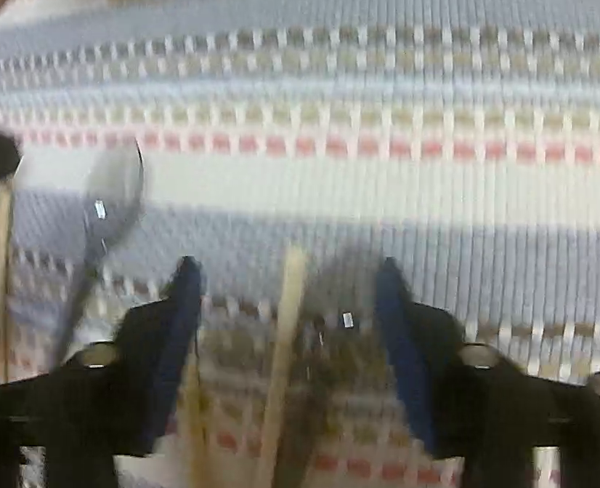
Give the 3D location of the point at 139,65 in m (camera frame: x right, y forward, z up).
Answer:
(-0.091, 0.224, 0.098)

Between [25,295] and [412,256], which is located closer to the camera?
[412,256]

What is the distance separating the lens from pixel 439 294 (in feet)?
0.539

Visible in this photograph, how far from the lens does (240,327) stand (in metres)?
0.182

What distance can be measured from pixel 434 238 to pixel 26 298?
21.0cm

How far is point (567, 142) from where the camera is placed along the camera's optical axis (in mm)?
160

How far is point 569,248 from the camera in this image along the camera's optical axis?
0.503ft

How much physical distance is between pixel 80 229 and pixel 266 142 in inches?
4.24

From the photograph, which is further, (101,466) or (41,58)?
(41,58)

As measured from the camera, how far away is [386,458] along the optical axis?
157mm

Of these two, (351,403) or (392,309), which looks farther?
(351,403)

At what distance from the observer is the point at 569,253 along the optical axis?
0.153 m

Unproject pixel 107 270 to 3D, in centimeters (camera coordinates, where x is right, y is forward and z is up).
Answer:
(-9.3, 20.3, -1.5)

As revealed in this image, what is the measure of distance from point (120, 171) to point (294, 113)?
94 millimetres

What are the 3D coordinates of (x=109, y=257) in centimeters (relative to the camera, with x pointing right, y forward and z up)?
(-9.2, 20.4, -0.9)

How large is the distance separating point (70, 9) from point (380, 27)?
8.76 inches

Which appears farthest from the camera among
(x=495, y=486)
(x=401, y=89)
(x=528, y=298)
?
(x=401, y=89)

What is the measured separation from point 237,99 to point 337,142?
2.17 inches

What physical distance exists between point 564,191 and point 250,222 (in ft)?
0.432

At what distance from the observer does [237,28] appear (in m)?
0.211

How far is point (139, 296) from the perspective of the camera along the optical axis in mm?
196

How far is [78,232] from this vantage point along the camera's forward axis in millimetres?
212

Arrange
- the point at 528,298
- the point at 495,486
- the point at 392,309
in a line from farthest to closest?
1. the point at 528,298
2. the point at 392,309
3. the point at 495,486
